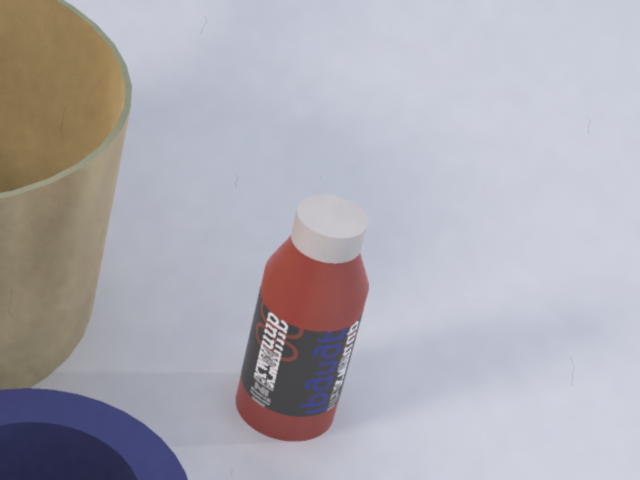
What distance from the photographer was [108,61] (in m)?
0.771

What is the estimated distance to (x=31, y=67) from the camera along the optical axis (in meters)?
0.818

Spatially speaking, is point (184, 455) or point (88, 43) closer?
point (184, 455)

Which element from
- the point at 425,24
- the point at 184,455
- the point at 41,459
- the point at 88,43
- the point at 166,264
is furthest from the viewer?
the point at 425,24

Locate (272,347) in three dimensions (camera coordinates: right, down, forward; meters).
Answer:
(-0.020, 0.046, 0.730)

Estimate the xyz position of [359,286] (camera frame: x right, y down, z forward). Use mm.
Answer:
(17, 19, 721)

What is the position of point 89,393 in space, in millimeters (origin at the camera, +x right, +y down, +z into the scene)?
(-101, 67, 755)

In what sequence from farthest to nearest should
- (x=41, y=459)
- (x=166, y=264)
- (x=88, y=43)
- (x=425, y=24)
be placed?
(x=425, y=24) → (x=166, y=264) → (x=88, y=43) → (x=41, y=459)

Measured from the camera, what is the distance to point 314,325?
71.7cm

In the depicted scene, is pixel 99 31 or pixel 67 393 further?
pixel 99 31

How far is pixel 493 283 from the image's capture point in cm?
88.0

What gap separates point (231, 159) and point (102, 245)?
0.173m

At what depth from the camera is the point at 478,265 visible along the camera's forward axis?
890 mm

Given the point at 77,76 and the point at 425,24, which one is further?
the point at 425,24

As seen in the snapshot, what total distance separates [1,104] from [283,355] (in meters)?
0.210

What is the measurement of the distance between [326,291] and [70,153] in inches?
6.87

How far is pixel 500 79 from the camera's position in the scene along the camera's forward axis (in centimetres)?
105.1

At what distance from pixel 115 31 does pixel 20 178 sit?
0.181m

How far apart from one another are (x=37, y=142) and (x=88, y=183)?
0.141m

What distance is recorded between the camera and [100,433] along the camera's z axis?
668 millimetres

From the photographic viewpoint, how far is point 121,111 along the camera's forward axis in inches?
29.28

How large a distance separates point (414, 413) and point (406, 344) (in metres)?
0.049

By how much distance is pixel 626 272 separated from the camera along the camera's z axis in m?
0.912
